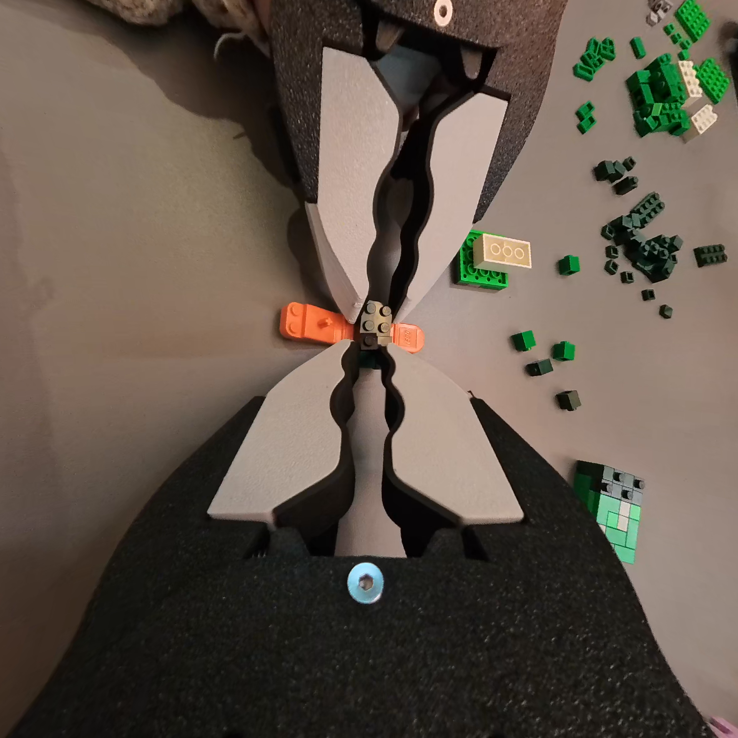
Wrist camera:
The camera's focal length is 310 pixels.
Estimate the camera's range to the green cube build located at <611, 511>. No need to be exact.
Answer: Depth: 17 cm.
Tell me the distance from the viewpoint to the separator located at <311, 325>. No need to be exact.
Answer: The separator located at <311, 325> sits about 14 cm away.
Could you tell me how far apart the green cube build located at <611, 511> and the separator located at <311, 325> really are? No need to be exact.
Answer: 19 cm
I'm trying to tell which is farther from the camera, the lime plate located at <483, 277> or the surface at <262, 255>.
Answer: I'd go with the lime plate located at <483, 277>.
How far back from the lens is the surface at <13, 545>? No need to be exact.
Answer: Roughly 11 cm.
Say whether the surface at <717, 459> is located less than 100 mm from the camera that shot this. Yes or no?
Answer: no
